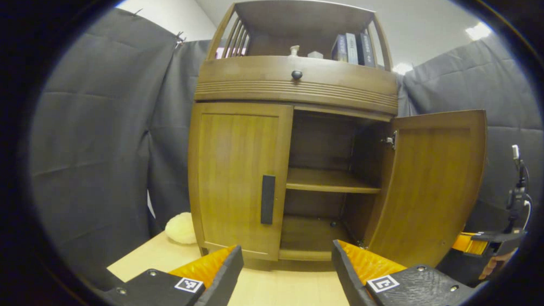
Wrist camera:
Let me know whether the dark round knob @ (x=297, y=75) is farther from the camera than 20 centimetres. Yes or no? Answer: Yes
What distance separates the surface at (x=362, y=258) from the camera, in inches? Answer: Close to 3.8 inches.
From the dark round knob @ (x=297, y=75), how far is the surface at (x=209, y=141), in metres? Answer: My estimate is 0.299 metres.
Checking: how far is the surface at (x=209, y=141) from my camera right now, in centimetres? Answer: Somewhere near 45.1 centimetres.
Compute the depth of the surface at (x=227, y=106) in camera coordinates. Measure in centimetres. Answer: Maybe 43.6 centimetres.
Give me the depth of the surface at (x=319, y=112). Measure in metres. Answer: About 0.434 metres from the camera.
